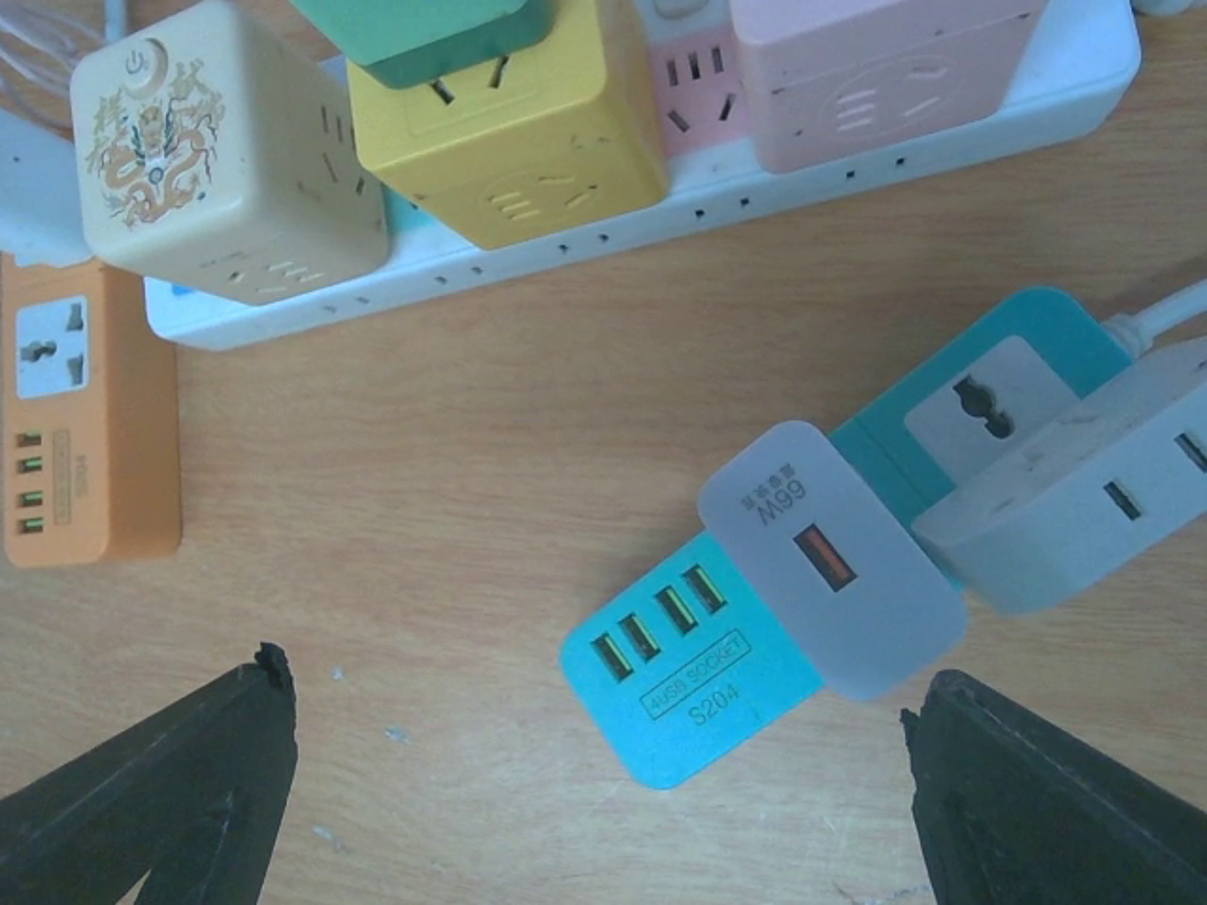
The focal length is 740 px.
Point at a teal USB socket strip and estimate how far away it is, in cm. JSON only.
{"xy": [777, 604], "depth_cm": 13.8}
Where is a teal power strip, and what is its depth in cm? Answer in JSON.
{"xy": [676, 689], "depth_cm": 19.2}
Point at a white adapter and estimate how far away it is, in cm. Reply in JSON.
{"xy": [1104, 481], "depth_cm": 11.8}
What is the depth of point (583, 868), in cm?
22.7
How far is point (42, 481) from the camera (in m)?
0.260
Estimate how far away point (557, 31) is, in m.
0.150
